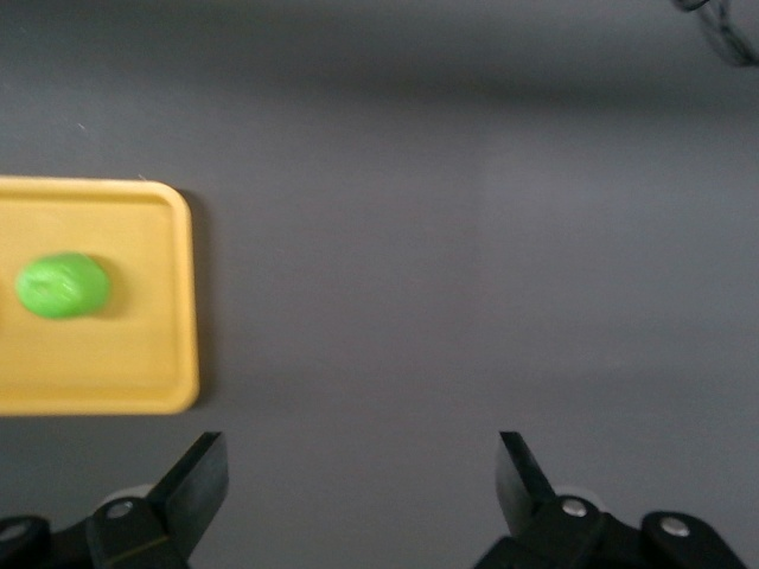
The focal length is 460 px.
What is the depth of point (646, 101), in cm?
54.4
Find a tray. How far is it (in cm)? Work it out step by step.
Pixel: (125, 358)
Edge pixels: (99, 180), (99, 413)
Span in the image = 413 − 180 = 233 px
Real span ≈ 26.8 cm
Distance = focal length × real span / span in the image = 460 × 26.8 / 233 = 52.9 cm
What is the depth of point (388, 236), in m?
0.545
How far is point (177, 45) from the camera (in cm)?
49.4
